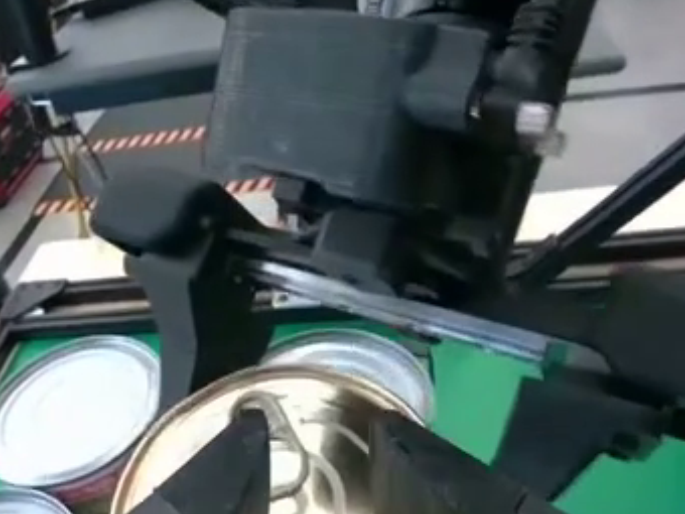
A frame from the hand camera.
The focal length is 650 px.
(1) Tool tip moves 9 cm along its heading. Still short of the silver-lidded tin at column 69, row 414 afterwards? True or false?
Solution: True
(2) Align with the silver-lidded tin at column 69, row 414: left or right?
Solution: Left
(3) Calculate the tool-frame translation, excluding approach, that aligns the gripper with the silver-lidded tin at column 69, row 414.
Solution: 9.3 cm to the left, then 7.8 cm down
